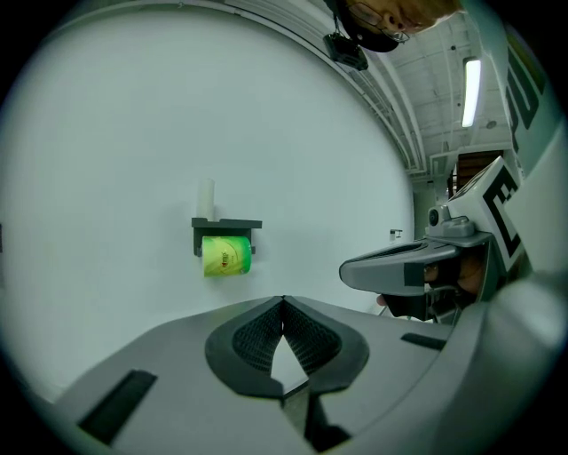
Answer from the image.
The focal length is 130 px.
Operator: Could you estimate how far pixel x=186, y=135 is from the camera? Answer in a sentence.
Robot: From the lens, pixel x=186, y=135 is about 28.4cm away.
Operator: From pixel x=357, y=252, how far is pixel x=186, y=296? Answer in a sentence.
Robot: distance from pixel x=357, y=252 to pixel x=186, y=296 is roughly 84.7cm
Operator: Pixel x=349, y=292 and pixel x=369, y=194: which is further from the camera? Answer in a sentence.
Robot: Looking at pixel x=349, y=292 and pixel x=369, y=194, the one further back is pixel x=369, y=194.
Operator: Estimate how far from the lens pixel x=295, y=189 is. Answer in a sentence.
Robot: Pixel x=295, y=189 is at a depth of 49.0cm.
Operator: Give me the range from the camera to pixel x=311, y=150. Answer in a sentence.
Robot: Pixel x=311, y=150 sits 54.0cm from the camera.
